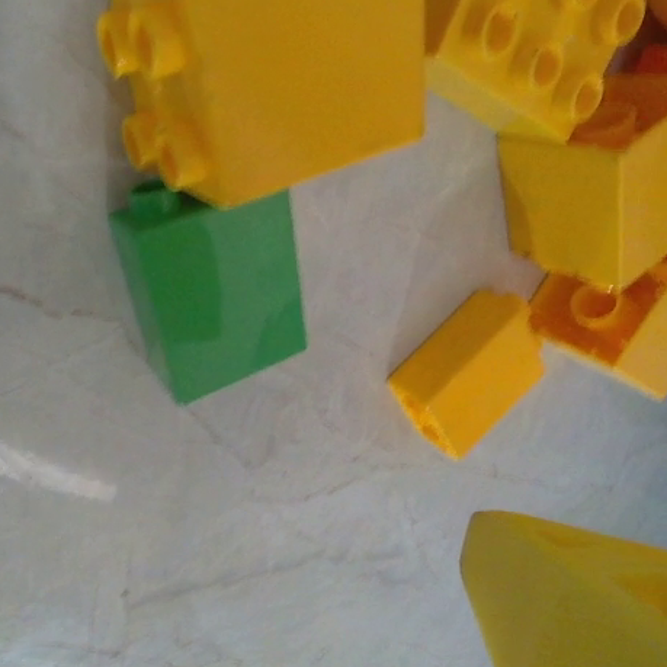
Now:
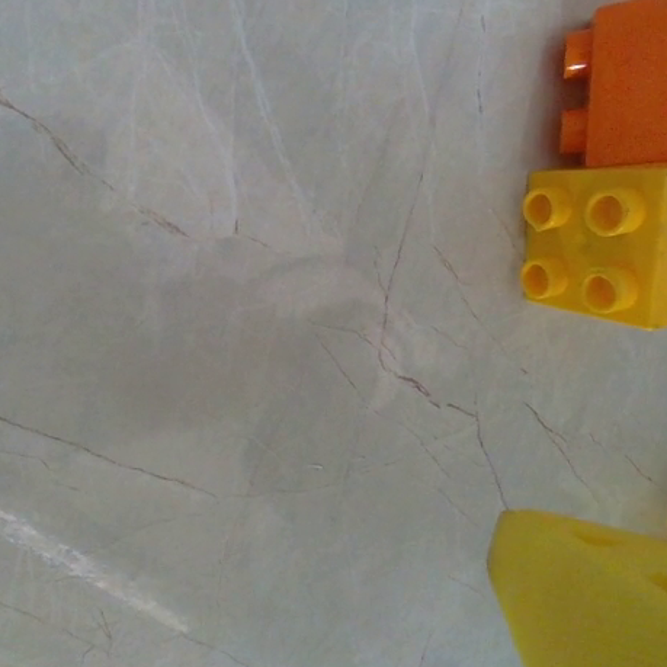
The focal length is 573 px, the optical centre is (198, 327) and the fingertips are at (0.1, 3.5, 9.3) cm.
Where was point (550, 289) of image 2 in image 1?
[143, 157]
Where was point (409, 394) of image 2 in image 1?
[8, 308]
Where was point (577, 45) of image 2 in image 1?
out of view
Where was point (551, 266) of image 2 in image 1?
[140, 125]
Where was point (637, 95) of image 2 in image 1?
out of view
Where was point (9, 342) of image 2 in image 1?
out of view
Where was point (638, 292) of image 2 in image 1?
[203, 160]
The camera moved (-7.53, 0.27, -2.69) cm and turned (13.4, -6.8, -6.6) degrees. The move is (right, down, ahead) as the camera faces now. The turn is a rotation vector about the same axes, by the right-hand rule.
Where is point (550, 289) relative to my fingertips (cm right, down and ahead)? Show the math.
Match in image 1: (143, 157)
Lens distortion: small
Corrected for the turn = (143, 157) rotated by (-13.4, 6.8, 6.6) degrees = (224, 295)
Disparity in x = 224 − 550 = -326 px
Pixels from centre = 224 − 198 = 26 px
Depth = (focal length × move right − pixels from centre × move ahead) / disparity = (573 × (-7.53) − 26 × (-2.69)) / (-326) = (-4314.69 − (-69.94)) / (-326) = -4244.75 / (-326) = 13.0 cm
Right of the camera = (x − centre x) × depth / focal length = (550 − 198) × 13.0 / 573 = 8.0 cm
Down from the camera = (y − centre y) × depth / focal length = (289 − 327) × 13.0 / 573 = -0.9 cm
From the fingertips = (right, down, depth) − fingertips = (8.0, -0.9, 13.0) − (0.1, 3.5, 9.3) = (7.9, -4.4, 3.7) cm
If I closed now, would that point be between the fingertips? no
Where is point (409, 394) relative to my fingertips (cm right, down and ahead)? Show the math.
Match in image 1: (8, 308)
Lens distortion: small
Corrected for the turn = (8, 308) rotated by (-13.4, 6.8, 6.6) degrees = (74, 424)
Disparity in x = 74 − 409 = -335 px
Pixels from centre = 74 − 198 = -124 px
Depth = (focal length × move right − pixels from centre × move ahead) / disparity = (573 × (-7.53) − (-124) × (-2.69)) / (-335) = (-4314.69 − 333.56) / (-335) = -4648.25 / (-335) = 13.9 cm
Right of the camera = (x − centre x) × depth / focal length = (409 − 198) × 13.9 / 573 = 5.1 cm
Down from the camera = (y − centre y) × depth / focal length = (394 − 327) × 13.9 / 573 = 1.6 cm
From the fingertips = (right, down, depth) − fingertips = (5.1, 1.6, 13.9) − (0.1, 3.5, 9.3) = (5.0, -1.9, 4.6) cm
If I closed now, would that point be between the fingertips? no
